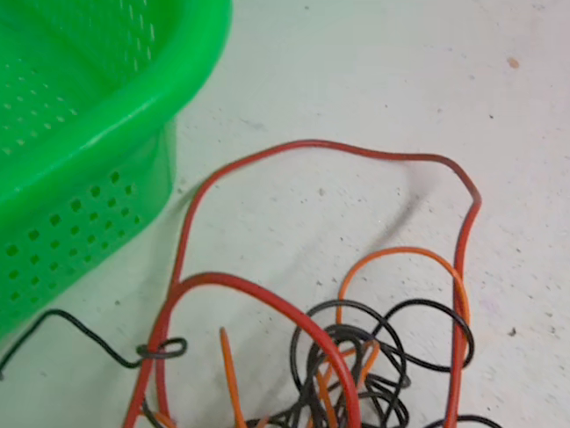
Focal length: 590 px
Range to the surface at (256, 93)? That's 30.1 cm.
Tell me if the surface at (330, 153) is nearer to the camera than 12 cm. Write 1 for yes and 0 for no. 0
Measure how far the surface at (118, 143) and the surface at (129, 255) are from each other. ~9.7 cm
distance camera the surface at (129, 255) It's about 25.4 cm away.
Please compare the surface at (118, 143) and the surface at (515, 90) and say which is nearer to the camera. The surface at (118, 143) is closer.
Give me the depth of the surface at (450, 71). Around 30.4 cm.
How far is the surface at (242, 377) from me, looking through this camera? Somewhere near 22.4 cm.
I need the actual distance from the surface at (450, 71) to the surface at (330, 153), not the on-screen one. The distance is about 8.4 cm.
